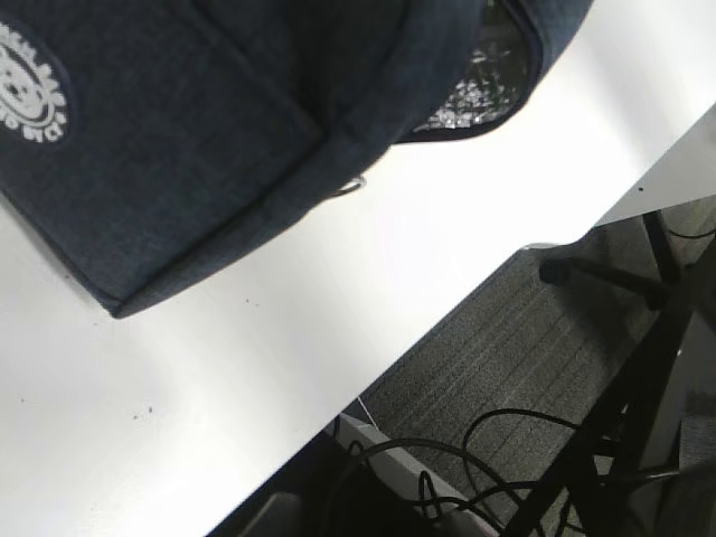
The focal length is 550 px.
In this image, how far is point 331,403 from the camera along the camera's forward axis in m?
0.280

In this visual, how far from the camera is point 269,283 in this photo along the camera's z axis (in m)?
0.275

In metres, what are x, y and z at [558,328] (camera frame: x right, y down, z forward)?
(0.443, 0.172, 1.222)

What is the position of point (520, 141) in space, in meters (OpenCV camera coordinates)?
(0.110, -0.074, 0.374)

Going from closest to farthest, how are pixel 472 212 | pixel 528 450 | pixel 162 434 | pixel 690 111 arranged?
1. pixel 162 434
2. pixel 472 212
3. pixel 690 111
4. pixel 528 450

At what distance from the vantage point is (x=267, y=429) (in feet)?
0.863

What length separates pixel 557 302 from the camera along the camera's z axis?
4.050ft

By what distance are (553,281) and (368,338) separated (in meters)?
1.036

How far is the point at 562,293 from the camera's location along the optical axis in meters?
1.245

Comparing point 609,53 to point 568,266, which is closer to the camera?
point 609,53

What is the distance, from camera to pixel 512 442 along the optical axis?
43.41 inches

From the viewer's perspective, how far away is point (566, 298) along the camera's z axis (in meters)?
1.251

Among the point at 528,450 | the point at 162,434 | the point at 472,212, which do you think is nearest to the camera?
the point at 162,434

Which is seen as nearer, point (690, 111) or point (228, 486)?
point (228, 486)

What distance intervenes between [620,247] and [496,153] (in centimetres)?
111.7

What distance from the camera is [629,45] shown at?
0.449 metres

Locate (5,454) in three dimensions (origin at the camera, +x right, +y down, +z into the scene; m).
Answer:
(-0.140, 0.081, 0.220)

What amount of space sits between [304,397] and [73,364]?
105 millimetres

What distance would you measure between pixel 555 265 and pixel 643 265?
0.296m

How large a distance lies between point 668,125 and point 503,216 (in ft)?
0.661

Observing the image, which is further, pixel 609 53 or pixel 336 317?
pixel 609 53

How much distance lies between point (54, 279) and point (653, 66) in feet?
1.517

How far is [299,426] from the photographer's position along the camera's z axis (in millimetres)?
270
